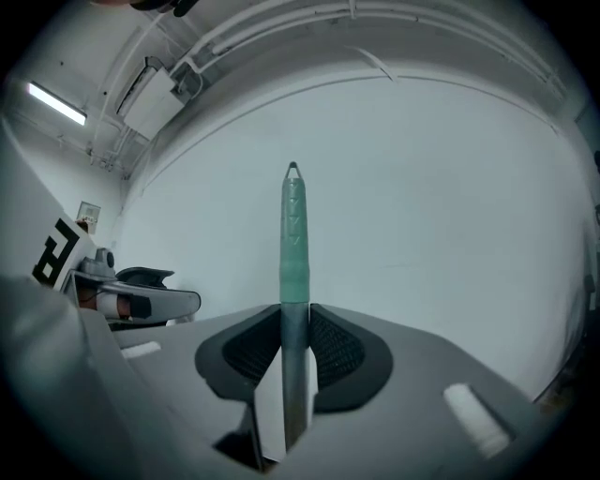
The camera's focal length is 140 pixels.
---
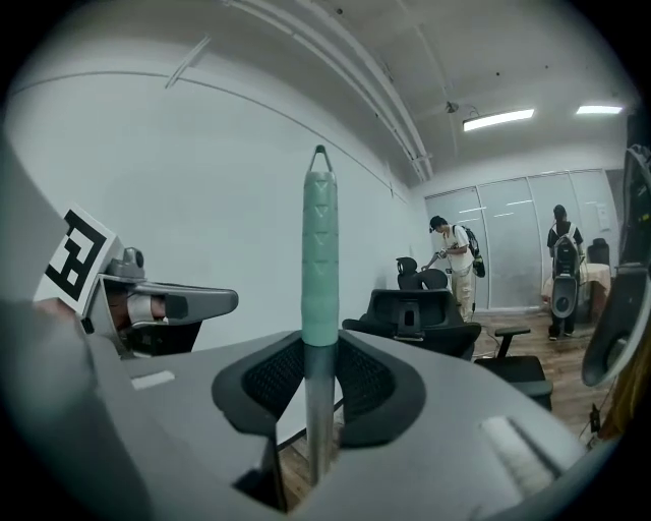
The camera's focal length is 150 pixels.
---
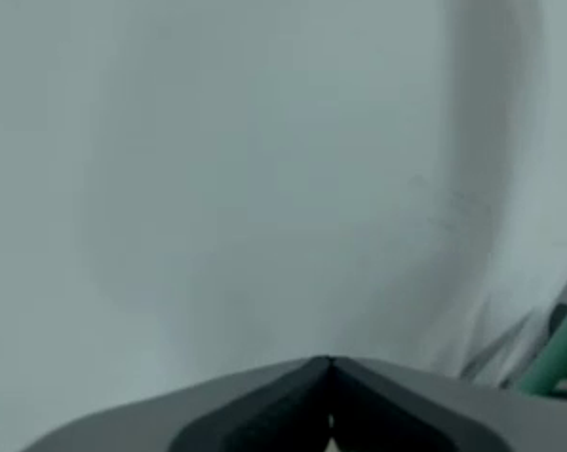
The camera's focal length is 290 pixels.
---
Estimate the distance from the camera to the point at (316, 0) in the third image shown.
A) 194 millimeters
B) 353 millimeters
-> A
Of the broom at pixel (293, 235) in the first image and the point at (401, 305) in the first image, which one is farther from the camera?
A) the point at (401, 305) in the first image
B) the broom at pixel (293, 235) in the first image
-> A
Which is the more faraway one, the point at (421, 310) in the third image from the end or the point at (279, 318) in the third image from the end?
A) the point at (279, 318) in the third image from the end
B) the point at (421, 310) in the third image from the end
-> B
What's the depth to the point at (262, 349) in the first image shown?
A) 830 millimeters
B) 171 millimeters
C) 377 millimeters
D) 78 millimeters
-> D
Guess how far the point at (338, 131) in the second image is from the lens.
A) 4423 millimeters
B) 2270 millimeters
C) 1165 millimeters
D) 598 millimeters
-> C
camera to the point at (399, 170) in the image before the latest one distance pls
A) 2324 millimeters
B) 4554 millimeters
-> A
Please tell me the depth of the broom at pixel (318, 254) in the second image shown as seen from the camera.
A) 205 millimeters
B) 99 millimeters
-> B
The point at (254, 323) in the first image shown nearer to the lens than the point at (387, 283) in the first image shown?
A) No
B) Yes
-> B
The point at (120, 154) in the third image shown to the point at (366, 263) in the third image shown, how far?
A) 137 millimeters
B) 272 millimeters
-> B
